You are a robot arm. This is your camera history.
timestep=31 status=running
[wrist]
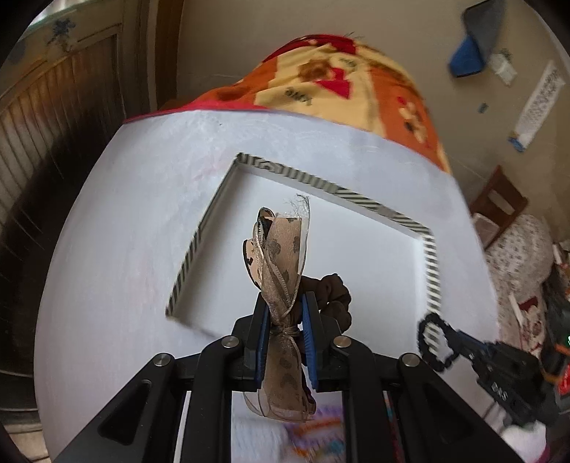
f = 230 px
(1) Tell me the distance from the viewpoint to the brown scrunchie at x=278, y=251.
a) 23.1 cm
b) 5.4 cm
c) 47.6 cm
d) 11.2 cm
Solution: d
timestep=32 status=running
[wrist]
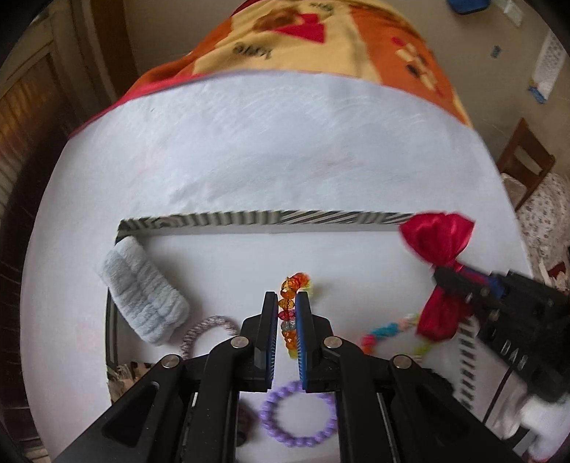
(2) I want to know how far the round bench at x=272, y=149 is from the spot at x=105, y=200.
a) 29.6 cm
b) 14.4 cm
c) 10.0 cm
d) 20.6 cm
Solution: d
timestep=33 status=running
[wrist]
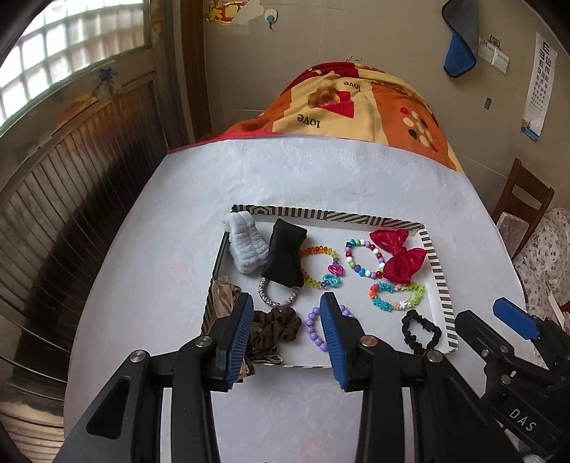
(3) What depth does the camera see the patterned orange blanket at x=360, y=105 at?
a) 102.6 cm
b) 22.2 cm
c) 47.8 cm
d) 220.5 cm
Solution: c
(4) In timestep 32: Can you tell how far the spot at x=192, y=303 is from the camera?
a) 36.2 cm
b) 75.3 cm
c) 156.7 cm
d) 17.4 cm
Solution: d
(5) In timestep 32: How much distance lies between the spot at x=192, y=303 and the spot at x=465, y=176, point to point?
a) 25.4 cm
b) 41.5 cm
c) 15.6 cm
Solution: b
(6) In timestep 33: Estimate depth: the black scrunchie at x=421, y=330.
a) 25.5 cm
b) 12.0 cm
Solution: a
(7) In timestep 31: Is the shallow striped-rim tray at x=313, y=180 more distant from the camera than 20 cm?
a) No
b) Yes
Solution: b
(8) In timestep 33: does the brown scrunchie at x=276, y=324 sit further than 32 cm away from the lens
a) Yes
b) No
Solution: b
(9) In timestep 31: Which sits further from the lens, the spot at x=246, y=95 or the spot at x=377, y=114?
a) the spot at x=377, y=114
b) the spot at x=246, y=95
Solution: a
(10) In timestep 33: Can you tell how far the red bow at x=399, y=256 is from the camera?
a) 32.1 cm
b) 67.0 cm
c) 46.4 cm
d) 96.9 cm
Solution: a
